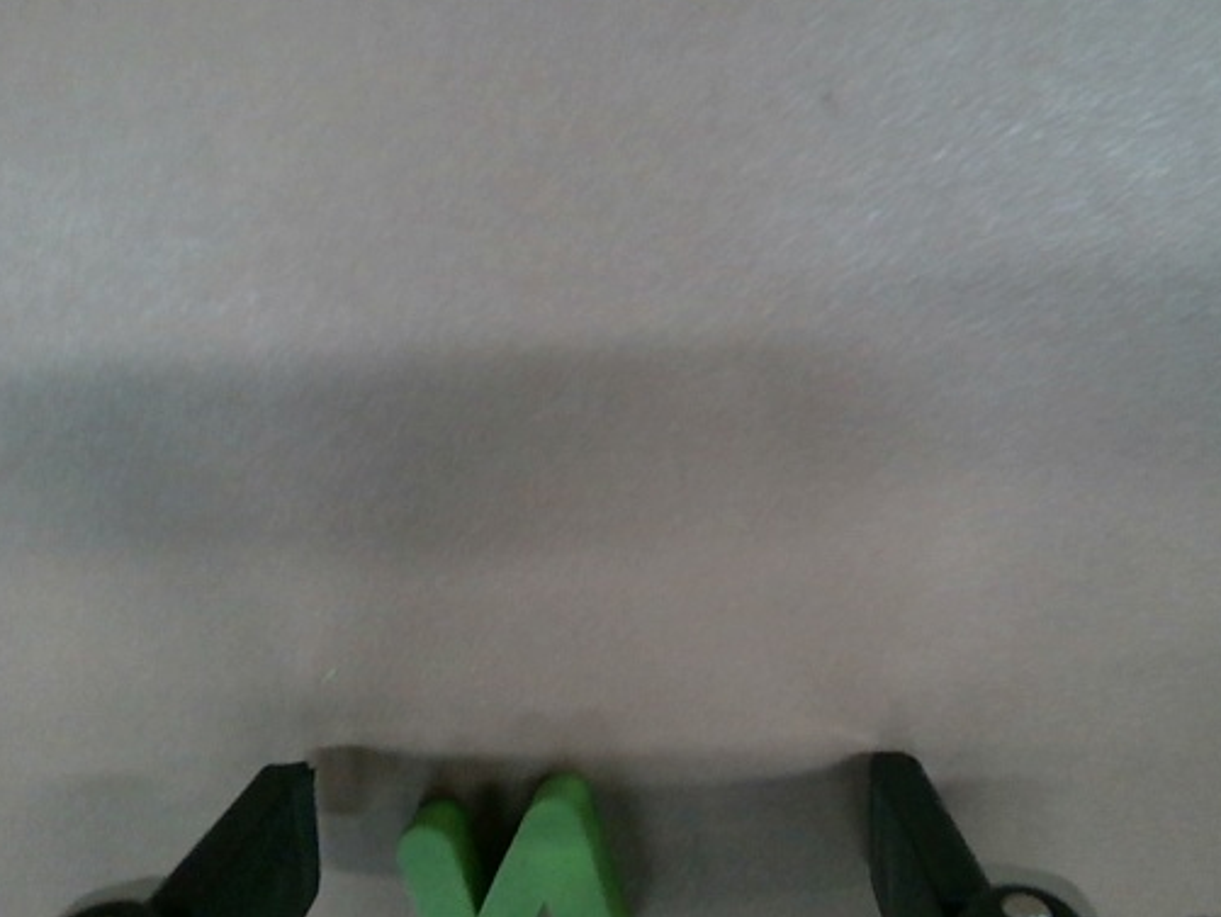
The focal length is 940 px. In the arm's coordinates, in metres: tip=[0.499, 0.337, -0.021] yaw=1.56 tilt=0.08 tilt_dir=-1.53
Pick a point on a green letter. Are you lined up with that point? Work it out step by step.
Green letter: pixel (555, 869)
Spot straight below the gripper: (592, 777)
Error right in the picture ≈ -0.002 m
Error up in the picture ≈ -0.002 m
Picture right, in the arm's axes = (cos(yaw), sin(yaw)) = (cos(1.56), sin(1.56)) = (0.011, 1.000)
Picture up, in the arm's axes = (-sin(yaw), cos(yaw)) = (-1.000, 0.011)
Move = error right × picture right + error up × picture up = -0.002 × (0.011, 1.000) + (-0.002) × (-1.000, 0.011) = (0.002, -0.002) m
Target = tip + move = (0.499, 0.337) + (0.002, -0.002) = (0.501, 0.335) m
Distance to move = √(0.002² + (-0.002)²) = 0.003 m
Lined up (within 0.02 m)? 0.003 < 0.02, so yes
